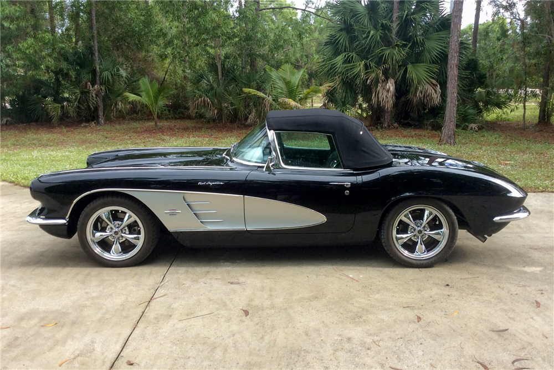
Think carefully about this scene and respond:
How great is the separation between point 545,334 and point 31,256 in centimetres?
441

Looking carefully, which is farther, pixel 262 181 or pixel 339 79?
pixel 339 79

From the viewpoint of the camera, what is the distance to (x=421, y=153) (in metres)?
4.85

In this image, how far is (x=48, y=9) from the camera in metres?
16.2

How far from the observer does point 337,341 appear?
2904mm

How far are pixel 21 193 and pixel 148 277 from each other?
4147 mm

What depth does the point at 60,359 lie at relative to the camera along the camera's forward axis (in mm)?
2740

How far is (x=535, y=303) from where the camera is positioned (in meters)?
3.41

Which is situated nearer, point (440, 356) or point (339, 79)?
point (440, 356)

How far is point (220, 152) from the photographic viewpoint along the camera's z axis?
16.0ft

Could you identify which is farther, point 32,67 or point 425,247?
point 32,67

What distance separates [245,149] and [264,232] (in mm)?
860

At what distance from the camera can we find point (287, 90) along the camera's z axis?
38.5ft

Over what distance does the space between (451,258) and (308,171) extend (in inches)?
64.9

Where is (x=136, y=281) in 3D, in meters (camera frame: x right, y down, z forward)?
(-1.19, 0.81, 3.78)

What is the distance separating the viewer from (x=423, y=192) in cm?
394

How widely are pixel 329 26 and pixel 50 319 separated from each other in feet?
41.6

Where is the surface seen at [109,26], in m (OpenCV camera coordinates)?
(-6.37, -6.02, 17.05)

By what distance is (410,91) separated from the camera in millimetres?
13195

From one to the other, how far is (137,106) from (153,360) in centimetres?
1693

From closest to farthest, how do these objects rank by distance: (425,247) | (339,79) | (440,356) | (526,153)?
(440,356)
(425,247)
(526,153)
(339,79)

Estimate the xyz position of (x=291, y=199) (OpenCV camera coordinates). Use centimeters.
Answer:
(13, 13, 392)

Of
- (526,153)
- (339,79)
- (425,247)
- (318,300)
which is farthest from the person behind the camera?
(339,79)
